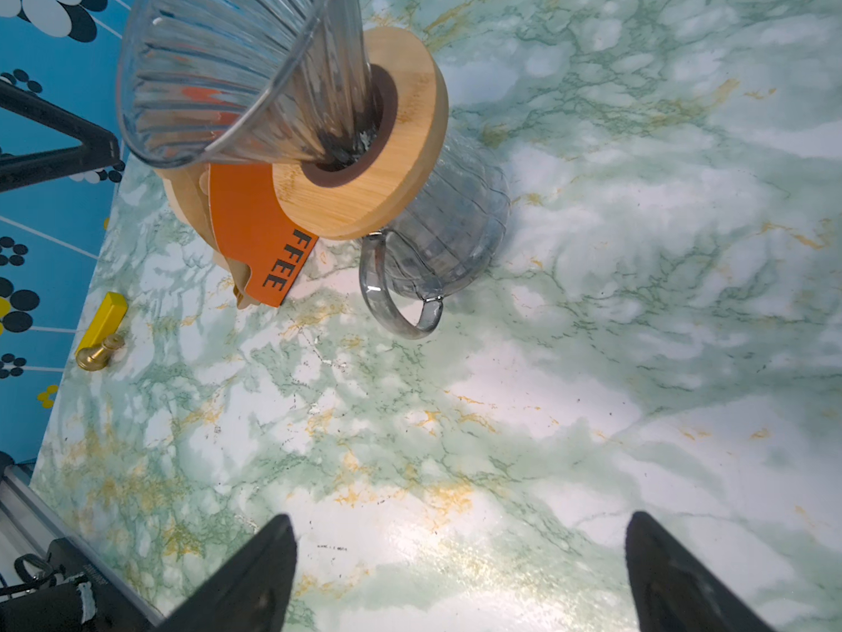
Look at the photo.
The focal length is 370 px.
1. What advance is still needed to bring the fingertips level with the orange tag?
21.7cm
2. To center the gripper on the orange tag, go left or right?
left
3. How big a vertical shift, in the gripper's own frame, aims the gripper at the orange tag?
1.3cm up
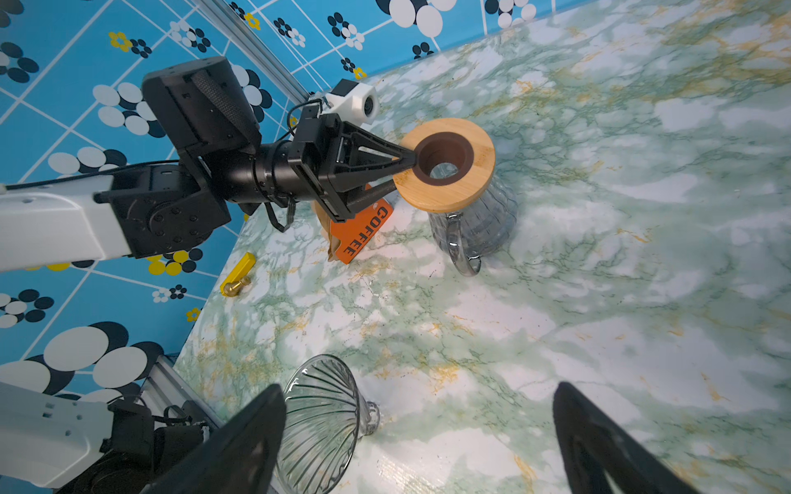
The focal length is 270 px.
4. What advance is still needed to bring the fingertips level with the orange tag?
30.8cm
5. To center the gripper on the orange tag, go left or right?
left
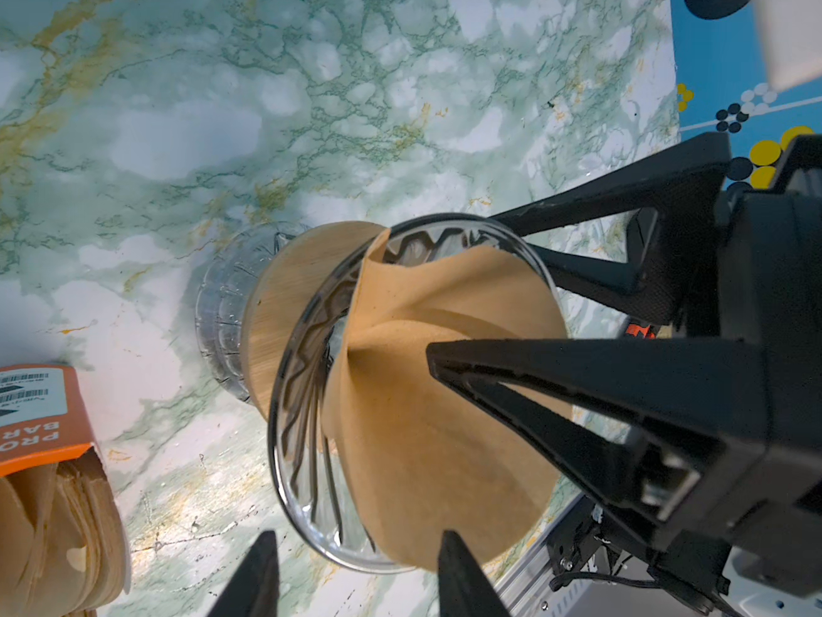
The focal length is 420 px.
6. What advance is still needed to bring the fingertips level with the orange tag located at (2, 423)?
5.6cm
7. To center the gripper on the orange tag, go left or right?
left
